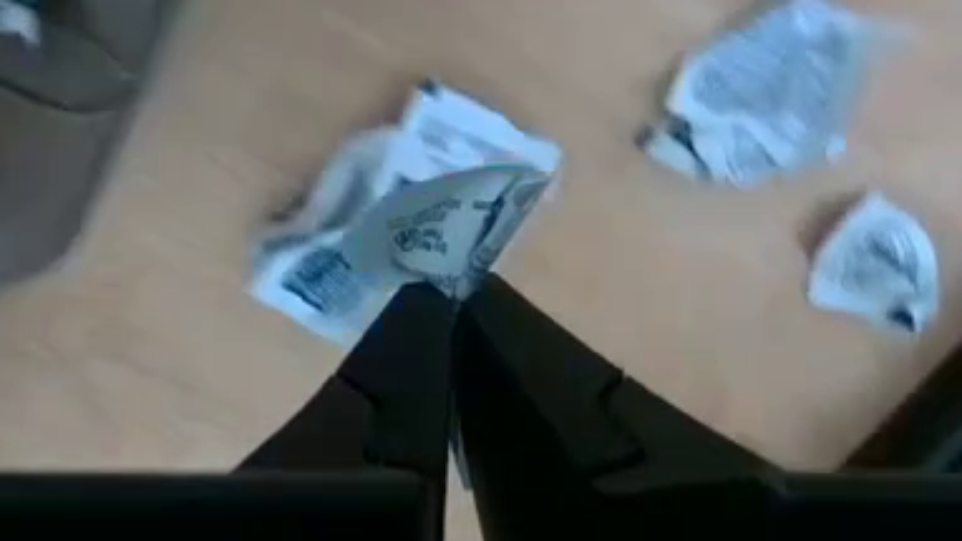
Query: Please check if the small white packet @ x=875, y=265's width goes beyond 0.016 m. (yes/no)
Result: yes
